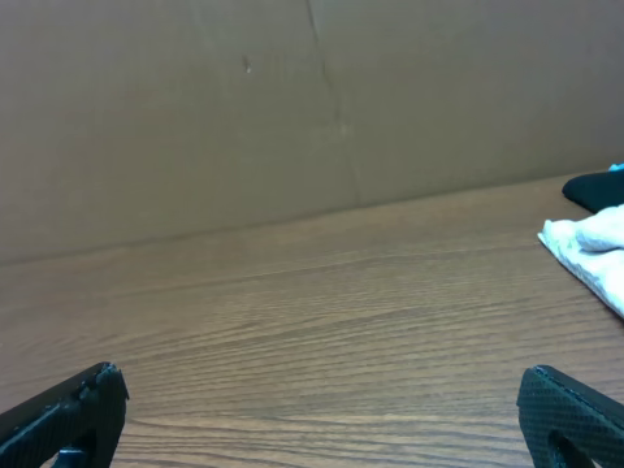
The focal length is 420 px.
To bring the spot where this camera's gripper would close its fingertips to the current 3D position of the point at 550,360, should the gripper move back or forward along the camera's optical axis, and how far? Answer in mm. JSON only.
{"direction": "forward", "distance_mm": 209}

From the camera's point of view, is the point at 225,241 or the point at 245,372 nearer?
the point at 245,372

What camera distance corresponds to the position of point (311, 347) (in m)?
0.390

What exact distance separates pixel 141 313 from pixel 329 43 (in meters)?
0.415

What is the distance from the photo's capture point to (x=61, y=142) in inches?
26.79

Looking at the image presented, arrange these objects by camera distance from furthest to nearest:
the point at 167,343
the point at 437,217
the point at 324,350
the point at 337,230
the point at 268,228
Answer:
the point at 268,228 → the point at 337,230 → the point at 437,217 → the point at 167,343 → the point at 324,350

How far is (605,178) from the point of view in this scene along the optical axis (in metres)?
0.479

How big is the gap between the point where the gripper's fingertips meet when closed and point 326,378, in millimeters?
269

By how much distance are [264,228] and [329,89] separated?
0.238 metres

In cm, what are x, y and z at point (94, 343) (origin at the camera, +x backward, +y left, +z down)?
(-50.0, 25.6, 13.0)

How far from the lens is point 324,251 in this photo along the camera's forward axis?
1.808 feet

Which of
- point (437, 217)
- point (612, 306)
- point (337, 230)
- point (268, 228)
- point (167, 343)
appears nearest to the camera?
point (612, 306)

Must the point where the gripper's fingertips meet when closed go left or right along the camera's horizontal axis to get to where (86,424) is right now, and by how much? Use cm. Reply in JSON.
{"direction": "left", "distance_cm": 4.5}

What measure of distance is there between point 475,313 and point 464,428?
11.8 centimetres

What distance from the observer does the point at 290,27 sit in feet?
1.725

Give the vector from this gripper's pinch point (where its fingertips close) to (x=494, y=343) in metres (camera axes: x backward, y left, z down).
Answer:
(-0.238, -0.144, 0.053)

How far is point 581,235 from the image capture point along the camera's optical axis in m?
0.384

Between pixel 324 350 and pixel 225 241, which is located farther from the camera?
pixel 225 241

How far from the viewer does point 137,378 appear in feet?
1.376

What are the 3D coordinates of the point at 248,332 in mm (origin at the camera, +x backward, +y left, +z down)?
(-437, 65, 101)

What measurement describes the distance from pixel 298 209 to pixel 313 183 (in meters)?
0.054

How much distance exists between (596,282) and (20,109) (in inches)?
31.34

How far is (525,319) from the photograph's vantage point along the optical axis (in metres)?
0.347

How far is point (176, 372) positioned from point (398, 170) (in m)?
0.393

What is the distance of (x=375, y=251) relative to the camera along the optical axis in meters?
0.516

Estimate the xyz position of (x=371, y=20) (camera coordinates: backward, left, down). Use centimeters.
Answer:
(-50.7, -7.2, -26.0)

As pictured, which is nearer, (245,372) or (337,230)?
(245,372)
